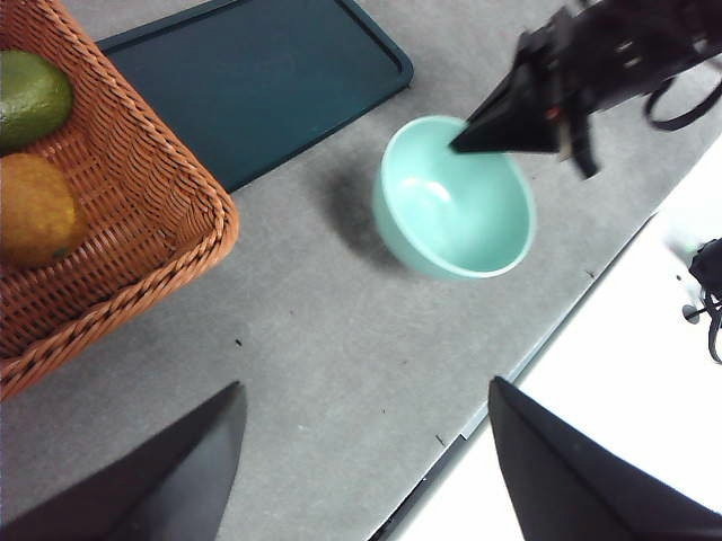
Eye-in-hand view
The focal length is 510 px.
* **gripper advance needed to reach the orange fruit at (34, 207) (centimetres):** 18
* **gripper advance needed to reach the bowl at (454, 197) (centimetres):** 32
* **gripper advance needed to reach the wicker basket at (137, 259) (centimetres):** 22
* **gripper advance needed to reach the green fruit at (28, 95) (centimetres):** 23
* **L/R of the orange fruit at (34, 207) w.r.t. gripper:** left
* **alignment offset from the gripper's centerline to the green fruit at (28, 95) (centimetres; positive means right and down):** [-21, -6]
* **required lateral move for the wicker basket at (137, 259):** left
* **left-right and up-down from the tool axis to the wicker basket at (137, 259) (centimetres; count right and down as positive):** [-16, 4]
